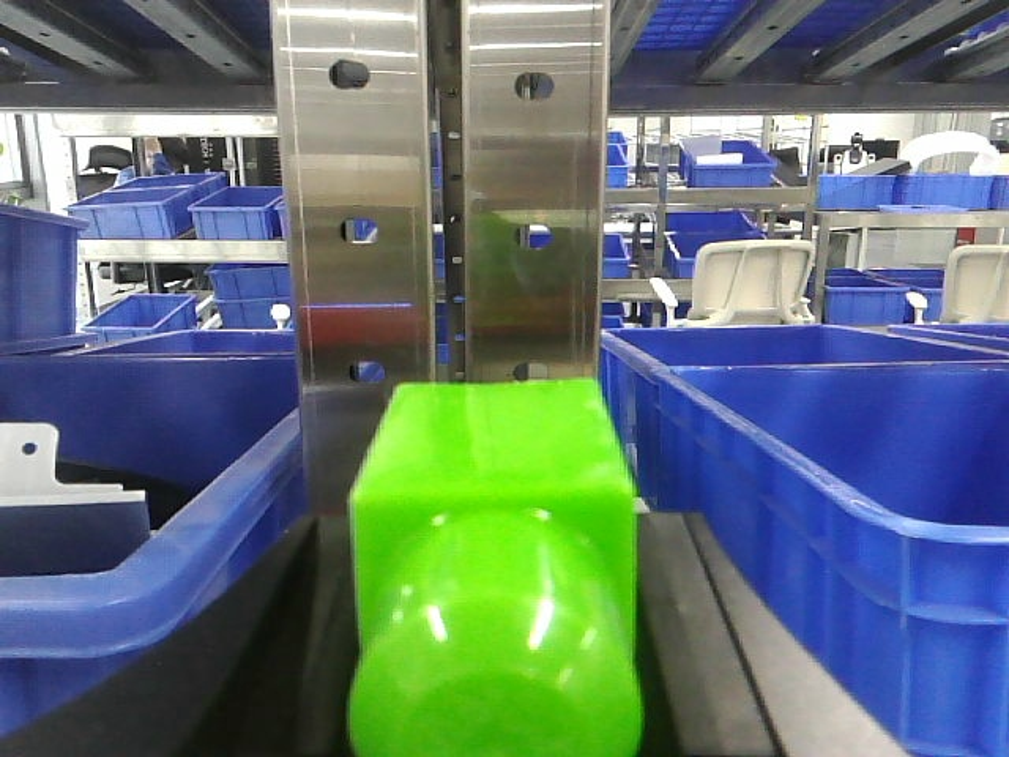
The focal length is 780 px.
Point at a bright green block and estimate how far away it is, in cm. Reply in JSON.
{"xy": [492, 505], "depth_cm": 8.7}
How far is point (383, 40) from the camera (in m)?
0.231
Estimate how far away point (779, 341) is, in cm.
103.8
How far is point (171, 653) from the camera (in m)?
0.077
